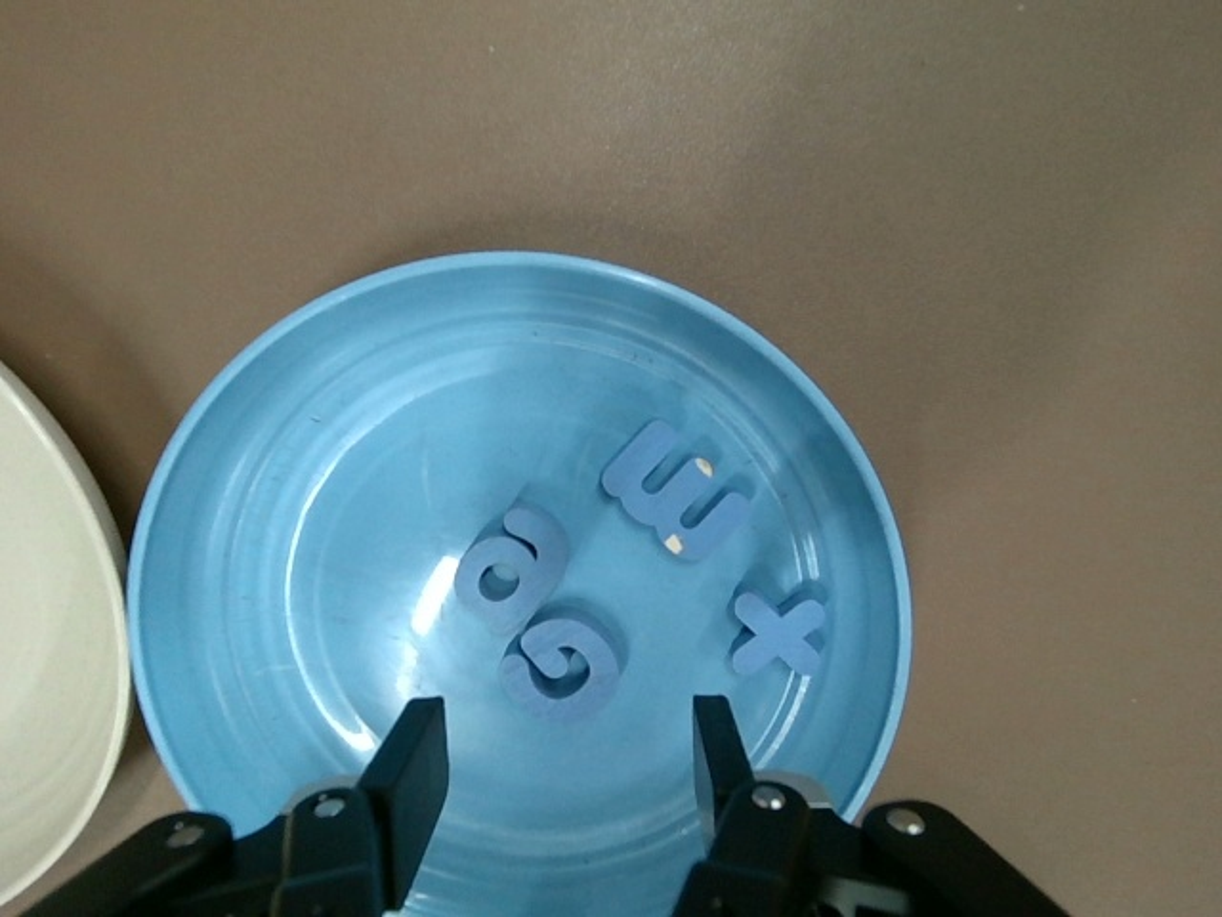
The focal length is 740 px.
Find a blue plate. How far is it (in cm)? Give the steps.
Position in the image: (443, 392)
Edges: (130, 583), (905, 583)
Size in the image = 905 - 130 = 775 px
Actual size ≈ 19.2 cm
Depth = focal length · actual size / size in the image = 740 · 19.2 / 775 = 18.3 cm
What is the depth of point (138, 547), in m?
0.18
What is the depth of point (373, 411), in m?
0.20
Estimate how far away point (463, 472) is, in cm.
20.2
